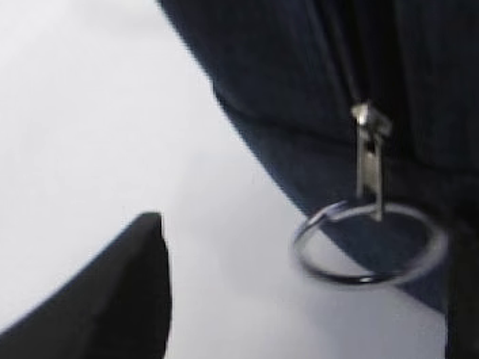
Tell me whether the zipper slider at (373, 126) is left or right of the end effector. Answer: Right
